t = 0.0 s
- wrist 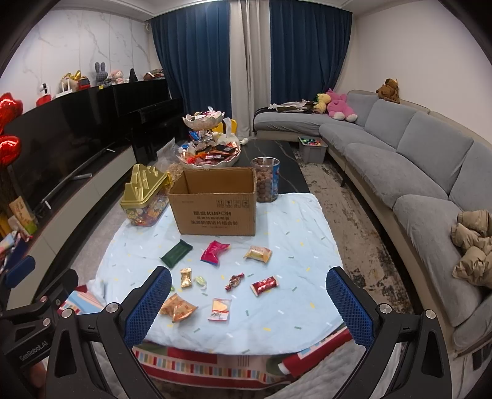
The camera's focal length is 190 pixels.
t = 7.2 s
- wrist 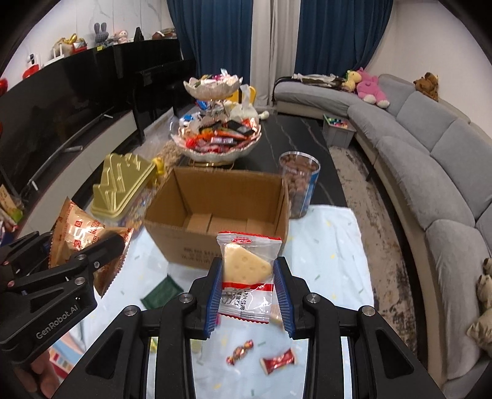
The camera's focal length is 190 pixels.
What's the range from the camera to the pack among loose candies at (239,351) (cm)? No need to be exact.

26

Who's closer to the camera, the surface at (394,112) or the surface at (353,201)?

surface at (353,201)

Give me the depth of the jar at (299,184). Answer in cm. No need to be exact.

40

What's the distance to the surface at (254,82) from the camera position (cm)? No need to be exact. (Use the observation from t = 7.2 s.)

204

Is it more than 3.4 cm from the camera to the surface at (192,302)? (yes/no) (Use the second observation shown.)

yes

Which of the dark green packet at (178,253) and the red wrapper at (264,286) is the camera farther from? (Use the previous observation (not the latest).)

dark green packet

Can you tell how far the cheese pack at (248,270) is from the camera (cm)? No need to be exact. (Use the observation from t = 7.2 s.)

11

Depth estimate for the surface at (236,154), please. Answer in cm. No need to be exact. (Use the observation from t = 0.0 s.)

78

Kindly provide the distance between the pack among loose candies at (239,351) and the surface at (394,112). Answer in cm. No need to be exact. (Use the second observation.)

231

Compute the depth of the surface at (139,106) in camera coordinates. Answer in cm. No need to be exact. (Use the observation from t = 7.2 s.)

135

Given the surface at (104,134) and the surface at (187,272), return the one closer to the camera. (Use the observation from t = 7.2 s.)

surface at (187,272)

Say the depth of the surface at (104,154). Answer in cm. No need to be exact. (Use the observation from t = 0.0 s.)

145

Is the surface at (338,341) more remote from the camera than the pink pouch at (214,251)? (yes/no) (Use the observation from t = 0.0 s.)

no

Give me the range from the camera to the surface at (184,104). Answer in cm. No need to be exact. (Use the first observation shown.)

242

